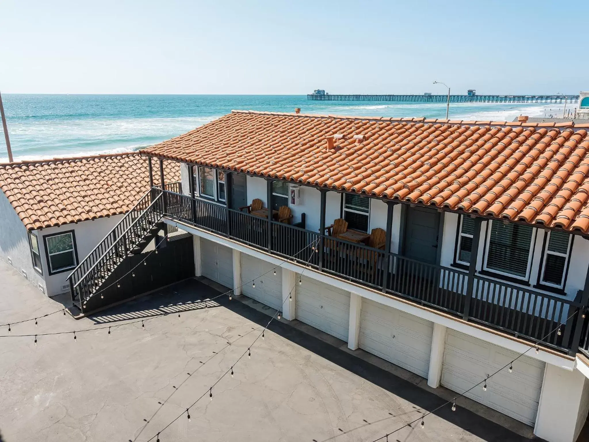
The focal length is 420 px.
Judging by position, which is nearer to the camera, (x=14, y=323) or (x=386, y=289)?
(x=386, y=289)

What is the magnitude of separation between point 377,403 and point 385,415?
0.44m

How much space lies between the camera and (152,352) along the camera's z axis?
1330 cm

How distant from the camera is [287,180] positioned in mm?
11781

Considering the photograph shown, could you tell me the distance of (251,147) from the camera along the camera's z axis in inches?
595

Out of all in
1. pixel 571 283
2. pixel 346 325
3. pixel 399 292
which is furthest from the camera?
pixel 346 325

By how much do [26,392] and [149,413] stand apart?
3.71m

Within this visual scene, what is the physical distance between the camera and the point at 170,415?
34.8ft

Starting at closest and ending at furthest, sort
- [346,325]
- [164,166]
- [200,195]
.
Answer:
[346,325] → [200,195] → [164,166]

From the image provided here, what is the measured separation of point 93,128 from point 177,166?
65367 mm

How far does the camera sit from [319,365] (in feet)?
41.4

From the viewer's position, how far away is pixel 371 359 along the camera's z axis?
12.8 meters

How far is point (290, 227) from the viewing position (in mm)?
12586

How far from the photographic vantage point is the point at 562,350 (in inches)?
327

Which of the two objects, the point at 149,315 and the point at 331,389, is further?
the point at 149,315

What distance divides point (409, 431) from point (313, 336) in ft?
15.7

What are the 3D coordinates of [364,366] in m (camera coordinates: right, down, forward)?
(2.06, 4.30, 12.49)

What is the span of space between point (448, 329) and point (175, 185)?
13278mm

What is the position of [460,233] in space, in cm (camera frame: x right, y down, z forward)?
(414, 31, 1055)

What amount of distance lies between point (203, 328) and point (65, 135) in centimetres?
6729

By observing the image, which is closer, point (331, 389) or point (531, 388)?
point (531, 388)

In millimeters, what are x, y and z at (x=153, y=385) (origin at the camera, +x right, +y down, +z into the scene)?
(-3929, 4587, 11781)

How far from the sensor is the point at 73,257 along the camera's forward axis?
57.7ft
